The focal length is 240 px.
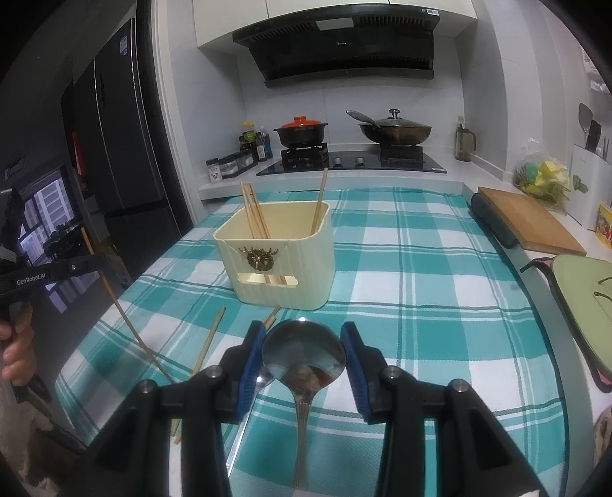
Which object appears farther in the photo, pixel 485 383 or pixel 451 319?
pixel 451 319

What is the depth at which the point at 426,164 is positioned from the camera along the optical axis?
79.0 centimetres

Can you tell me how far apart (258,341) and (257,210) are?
33.3 centimetres

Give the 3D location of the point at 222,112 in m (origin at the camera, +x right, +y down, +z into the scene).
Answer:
(-0.413, -0.784, 0.983)

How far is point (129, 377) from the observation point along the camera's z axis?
0.27 metres

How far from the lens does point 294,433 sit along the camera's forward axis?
20.4cm

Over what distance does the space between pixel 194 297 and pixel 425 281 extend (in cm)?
42.0

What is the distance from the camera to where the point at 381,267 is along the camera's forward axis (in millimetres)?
412

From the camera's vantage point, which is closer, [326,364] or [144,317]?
[326,364]

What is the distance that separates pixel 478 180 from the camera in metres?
0.62

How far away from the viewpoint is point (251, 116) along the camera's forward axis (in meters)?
1.20

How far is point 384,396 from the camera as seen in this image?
67 millimetres

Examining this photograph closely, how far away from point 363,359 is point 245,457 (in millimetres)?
209

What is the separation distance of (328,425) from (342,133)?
1.32m

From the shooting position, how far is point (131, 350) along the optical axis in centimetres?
31.3

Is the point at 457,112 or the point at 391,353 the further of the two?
the point at 457,112

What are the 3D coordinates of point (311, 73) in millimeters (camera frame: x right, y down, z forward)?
(50, -979, 911)

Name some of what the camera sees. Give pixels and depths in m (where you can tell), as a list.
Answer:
- range hood (344,38)
- spice jars (229,168): 0.973 m
